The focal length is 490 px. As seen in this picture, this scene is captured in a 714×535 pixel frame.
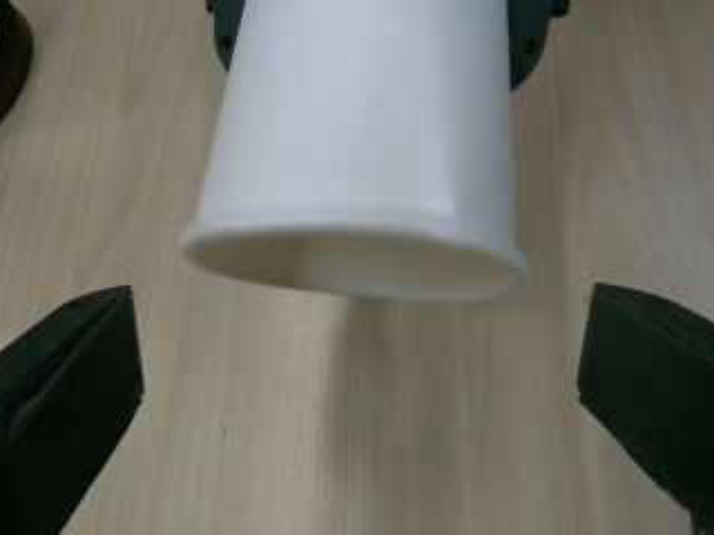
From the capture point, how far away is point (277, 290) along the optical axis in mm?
173

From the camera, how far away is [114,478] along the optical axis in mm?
161

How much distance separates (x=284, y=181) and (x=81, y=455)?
0.050m

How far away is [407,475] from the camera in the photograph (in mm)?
147

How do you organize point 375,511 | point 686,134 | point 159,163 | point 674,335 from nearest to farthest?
point 674,335 → point 375,511 → point 686,134 → point 159,163

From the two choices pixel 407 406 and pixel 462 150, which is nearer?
pixel 462 150

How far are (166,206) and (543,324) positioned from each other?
0.485 ft

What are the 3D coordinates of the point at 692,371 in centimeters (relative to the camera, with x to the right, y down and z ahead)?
(4.5, 1.4, 6.8)

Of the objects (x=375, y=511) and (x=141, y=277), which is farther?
(x=141, y=277)

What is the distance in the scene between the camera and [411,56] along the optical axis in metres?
0.083

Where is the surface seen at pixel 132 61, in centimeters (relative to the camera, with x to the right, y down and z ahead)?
(-10.8, -9.9, 22.4)

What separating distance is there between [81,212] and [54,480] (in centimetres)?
16.9

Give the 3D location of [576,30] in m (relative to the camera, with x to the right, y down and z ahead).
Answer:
(0.082, -0.090, 0.188)

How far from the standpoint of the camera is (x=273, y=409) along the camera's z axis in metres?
0.160

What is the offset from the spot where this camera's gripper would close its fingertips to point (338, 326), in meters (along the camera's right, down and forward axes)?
(-0.008, 0.013, 0.052)

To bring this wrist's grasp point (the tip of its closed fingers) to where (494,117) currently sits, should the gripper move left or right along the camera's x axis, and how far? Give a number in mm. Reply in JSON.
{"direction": "right", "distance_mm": 24}

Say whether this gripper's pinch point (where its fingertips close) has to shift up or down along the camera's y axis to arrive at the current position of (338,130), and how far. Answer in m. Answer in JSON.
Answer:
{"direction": "up", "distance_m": 0.030}

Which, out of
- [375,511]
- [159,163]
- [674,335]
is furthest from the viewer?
[159,163]

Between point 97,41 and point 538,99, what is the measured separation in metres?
0.209

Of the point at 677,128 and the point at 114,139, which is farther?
the point at 114,139

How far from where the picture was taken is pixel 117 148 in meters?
0.208

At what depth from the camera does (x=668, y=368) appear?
7.0cm

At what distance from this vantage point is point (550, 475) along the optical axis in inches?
5.58

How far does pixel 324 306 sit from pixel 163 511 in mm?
86

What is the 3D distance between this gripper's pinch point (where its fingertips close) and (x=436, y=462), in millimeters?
65

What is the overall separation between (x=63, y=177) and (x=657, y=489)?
0.809ft

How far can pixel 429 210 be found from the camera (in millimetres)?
77
